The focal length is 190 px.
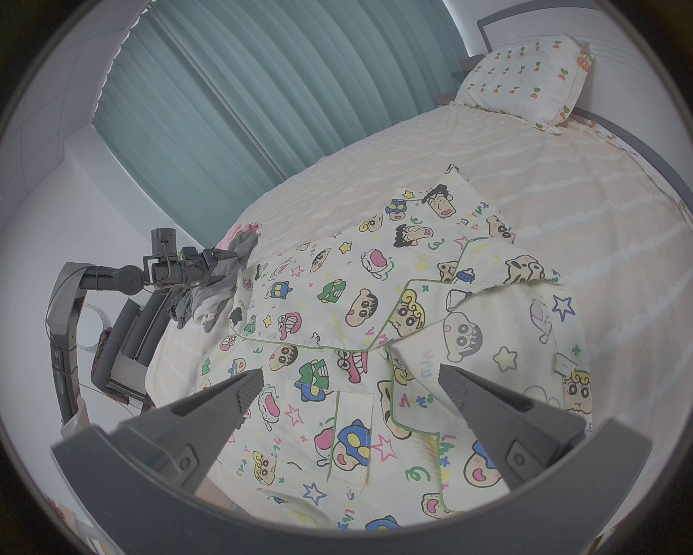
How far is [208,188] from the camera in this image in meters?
1.527

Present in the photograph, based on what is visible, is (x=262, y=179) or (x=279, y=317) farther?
(x=262, y=179)

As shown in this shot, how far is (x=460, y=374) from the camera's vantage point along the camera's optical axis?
2.91 inches

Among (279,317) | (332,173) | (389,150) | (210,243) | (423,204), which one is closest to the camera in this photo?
(423,204)

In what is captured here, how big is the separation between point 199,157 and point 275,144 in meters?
0.807

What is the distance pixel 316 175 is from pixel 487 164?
76.3 cm

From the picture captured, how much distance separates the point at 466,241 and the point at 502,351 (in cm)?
12.7

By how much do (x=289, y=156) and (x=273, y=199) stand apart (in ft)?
2.024

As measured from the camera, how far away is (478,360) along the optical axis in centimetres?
13.4

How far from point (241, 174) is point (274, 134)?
49.8cm

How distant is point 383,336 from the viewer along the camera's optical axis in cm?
18.8

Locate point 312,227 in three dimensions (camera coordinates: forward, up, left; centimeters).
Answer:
(45.1, 12.6, 8.5)

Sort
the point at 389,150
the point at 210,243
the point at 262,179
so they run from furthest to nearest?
1. the point at 210,243
2. the point at 262,179
3. the point at 389,150

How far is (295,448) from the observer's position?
157 mm

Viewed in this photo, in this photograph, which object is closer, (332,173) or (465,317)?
(465,317)

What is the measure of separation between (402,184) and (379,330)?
32.1cm

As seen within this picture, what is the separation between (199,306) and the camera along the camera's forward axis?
414 millimetres

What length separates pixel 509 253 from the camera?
6.08 inches

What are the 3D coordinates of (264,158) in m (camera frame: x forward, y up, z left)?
(1.322, 0.997, 0.689)

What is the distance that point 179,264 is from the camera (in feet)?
1.064

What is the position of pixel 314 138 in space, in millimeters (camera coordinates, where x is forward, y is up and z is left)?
(1207, 1055, 244)

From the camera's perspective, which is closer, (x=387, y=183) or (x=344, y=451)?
(x=344, y=451)

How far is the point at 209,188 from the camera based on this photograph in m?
1.522
